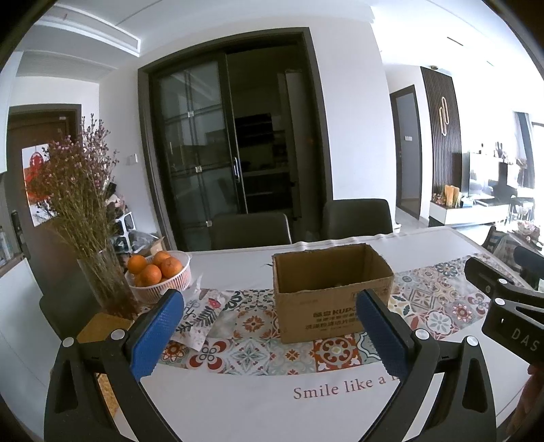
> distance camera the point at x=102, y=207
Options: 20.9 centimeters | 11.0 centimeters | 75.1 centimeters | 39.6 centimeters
39.6 centimeters
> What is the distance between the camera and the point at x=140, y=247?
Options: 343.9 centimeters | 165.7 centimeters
165.7 centimeters
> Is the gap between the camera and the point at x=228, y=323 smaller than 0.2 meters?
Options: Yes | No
No
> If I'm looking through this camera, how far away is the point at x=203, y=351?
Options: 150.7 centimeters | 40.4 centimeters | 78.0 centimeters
40.4 centimeters
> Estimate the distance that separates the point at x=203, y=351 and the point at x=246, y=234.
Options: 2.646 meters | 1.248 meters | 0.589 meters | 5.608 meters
0.589 meters
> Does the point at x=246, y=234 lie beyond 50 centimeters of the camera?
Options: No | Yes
Yes
